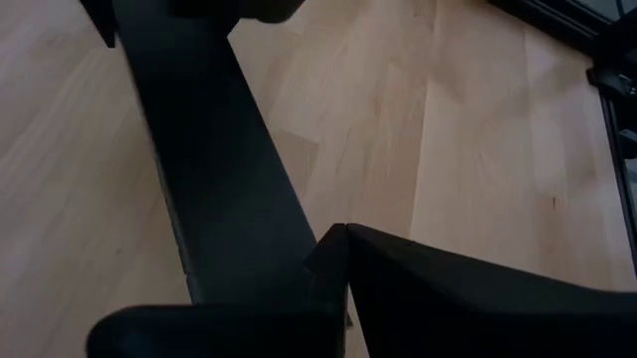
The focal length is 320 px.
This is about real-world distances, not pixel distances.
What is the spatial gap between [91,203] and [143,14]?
10.9 cm

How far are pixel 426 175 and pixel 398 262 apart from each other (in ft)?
0.713

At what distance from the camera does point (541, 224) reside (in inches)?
11.50

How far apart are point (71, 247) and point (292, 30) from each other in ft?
0.758

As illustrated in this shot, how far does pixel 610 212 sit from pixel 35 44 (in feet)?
1.696

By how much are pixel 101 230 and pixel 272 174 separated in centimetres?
12.0

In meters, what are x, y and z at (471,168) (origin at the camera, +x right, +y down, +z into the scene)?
(0.136, -0.012, 0.290)

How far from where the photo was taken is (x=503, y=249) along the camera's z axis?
0.267 meters

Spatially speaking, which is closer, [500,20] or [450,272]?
[450,272]

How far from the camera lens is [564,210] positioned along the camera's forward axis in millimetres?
310

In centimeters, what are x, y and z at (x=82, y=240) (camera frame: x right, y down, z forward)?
(-13.2, 3.2, 17.6)

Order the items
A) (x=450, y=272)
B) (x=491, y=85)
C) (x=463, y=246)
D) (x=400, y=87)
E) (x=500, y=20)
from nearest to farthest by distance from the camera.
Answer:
(x=450, y=272), (x=463, y=246), (x=400, y=87), (x=491, y=85), (x=500, y=20)

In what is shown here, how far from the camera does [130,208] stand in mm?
190

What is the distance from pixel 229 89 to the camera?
15.4 cm

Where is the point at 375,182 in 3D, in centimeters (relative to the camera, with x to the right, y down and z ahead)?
(4.3, 0.0, 25.1)

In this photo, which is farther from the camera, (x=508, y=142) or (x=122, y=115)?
(x=508, y=142)

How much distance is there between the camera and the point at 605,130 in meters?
0.386

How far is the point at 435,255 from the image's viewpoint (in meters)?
0.069

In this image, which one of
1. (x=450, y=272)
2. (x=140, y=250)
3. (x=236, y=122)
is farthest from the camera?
(x=140, y=250)

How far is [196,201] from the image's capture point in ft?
0.387

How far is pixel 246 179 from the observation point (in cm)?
12.7

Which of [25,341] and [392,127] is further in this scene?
[392,127]

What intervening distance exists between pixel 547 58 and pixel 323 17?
0.304m
